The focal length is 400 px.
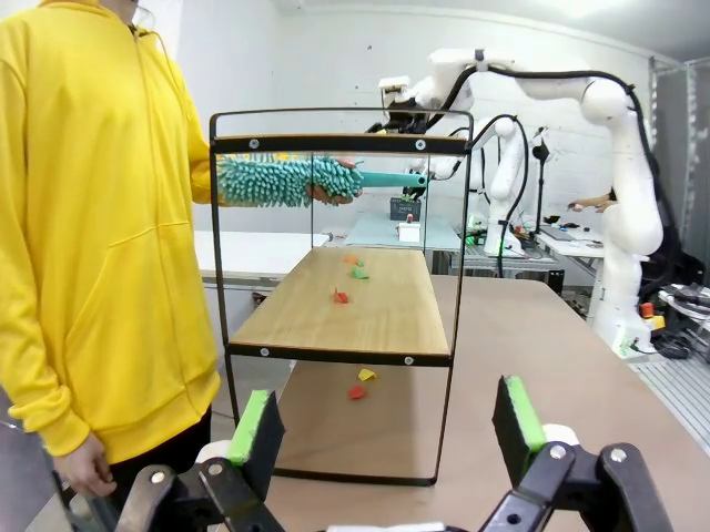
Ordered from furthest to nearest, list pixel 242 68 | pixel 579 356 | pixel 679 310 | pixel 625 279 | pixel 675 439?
pixel 242 68 > pixel 679 310 > pixel 625 279 > pixel 579 356 > pixel 675 439

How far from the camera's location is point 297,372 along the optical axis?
0.608 metres

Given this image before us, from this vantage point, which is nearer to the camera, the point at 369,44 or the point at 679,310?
the point at 679,310

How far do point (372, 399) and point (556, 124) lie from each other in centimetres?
375.4

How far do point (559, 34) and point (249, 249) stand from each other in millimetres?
3743

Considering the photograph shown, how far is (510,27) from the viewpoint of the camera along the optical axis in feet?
10.388

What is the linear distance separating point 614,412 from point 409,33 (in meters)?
3.677

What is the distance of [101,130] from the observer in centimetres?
36.8

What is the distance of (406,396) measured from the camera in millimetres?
550

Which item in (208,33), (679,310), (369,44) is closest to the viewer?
(679,310)

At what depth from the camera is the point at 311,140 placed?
295 millimetres

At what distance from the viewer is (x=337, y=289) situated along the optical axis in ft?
1.607

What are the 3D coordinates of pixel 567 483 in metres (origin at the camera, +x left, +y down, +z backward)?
(-0.054, 0.054, -0.082)

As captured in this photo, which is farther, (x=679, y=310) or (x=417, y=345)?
(x=679, y=310)

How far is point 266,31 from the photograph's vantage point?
2920 millimetres

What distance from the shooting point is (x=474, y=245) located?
2.265m

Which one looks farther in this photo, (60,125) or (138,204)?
(138,204)

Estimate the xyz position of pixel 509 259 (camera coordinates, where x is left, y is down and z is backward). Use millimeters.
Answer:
(-808, -65, -2006)

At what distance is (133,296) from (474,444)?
0.453m

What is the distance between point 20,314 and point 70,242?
0.098m

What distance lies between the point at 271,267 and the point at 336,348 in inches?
34.28

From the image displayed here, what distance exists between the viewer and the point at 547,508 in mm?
71

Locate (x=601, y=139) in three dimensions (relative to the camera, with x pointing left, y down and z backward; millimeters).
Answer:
(-2464, -1334, -3347)
